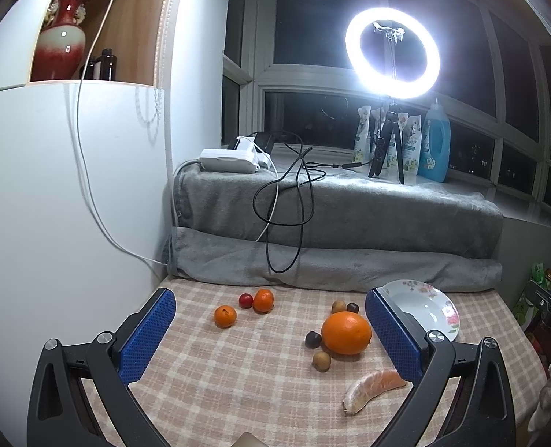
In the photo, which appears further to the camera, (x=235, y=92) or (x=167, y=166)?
(x=235, y=92)

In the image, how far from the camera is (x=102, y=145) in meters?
0.251

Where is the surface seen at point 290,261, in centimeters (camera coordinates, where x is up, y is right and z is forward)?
(-7.2, 2.8, 42.2)

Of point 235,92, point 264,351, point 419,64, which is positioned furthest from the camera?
point 235,92

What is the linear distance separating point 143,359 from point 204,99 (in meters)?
0.649

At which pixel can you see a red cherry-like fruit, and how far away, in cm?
(245,300), 36.9 cm

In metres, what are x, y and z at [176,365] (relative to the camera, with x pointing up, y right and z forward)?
(-0.197, -0.135, 0.242)

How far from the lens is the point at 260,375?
24.6cm

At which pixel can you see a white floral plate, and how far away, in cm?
[427, 307], 34.1 cm

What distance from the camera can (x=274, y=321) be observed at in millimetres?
343

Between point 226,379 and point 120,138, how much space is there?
0.399 metres

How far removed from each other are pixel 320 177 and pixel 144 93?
38.4cm

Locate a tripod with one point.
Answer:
[392,52]

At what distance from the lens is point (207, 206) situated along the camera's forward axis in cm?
45.6

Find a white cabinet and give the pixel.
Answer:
[55, 201]

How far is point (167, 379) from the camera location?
219 mm

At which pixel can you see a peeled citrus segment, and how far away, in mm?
[370,385], 204 mm

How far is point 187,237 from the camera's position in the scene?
44.7cm

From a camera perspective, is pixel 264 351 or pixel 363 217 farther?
pixel 363 217

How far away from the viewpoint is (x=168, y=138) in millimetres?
424

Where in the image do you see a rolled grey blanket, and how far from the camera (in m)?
[330, 263], 0.412 m

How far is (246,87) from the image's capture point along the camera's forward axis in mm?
990

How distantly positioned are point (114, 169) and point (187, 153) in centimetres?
24.2
